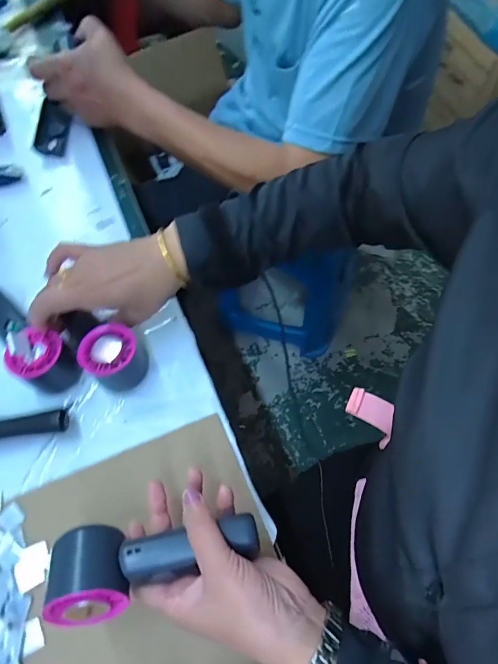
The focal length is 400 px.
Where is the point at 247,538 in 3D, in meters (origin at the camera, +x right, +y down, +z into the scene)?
(-0.001, 0.159, 0.296)

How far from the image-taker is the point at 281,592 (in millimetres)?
269

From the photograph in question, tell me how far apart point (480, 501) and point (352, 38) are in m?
0.48

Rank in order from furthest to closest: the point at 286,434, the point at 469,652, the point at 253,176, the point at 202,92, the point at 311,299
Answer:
the point at 202,92 → the point at 311,299 → the point at 286,434 → the point at 253,176 → the point at 469,652

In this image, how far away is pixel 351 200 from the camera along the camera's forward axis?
0.38 meters

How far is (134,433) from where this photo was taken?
0.42 metres

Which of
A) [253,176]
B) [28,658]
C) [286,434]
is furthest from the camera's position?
[286,434]

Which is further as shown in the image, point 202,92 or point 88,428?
point 202,92

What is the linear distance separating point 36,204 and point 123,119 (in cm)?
16.7

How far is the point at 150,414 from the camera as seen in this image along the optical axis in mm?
428

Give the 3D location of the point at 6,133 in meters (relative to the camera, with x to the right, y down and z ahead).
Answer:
(-0.356, -0.287, 0.625)

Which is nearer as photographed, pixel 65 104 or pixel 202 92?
pixel 65 104

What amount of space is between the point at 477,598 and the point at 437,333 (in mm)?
143

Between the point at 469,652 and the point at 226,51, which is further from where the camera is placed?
the point at 226,51

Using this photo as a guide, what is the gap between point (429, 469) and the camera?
0.765 ft

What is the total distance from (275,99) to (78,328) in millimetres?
487

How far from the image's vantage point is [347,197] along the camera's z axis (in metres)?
0.38

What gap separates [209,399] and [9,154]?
1.496 feet

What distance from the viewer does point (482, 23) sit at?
1.23m

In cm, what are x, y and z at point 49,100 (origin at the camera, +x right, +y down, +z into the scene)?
(-28.6, -32.7, 61.4)

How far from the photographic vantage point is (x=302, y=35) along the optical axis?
21.61 inches

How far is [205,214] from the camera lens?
408 millimetres

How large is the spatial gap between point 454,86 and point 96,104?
3.768ft
